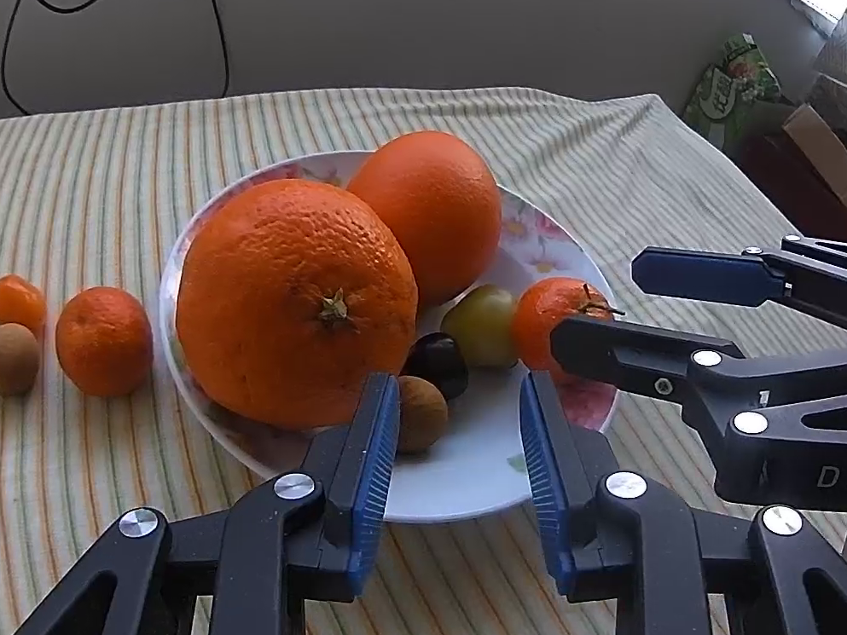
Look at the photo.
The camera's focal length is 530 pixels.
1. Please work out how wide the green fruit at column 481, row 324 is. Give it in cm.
2.6 centimetres.
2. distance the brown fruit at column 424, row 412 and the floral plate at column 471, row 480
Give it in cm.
2.6 centimetres.
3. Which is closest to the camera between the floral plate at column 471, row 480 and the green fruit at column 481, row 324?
The floral plate.
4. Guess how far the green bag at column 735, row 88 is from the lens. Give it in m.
0.737 metres.
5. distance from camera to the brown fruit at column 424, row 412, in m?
0.156 metres.
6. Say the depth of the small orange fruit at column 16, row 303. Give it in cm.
14.5 centimetres.
